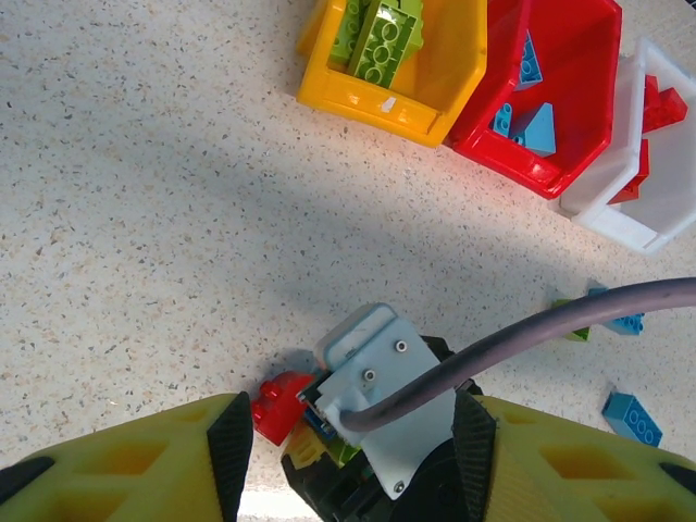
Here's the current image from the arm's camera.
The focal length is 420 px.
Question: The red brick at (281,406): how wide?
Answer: 1.2in

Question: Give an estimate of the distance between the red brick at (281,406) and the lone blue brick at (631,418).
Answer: 14.7in

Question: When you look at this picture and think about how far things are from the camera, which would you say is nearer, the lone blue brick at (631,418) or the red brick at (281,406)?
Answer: the red brick

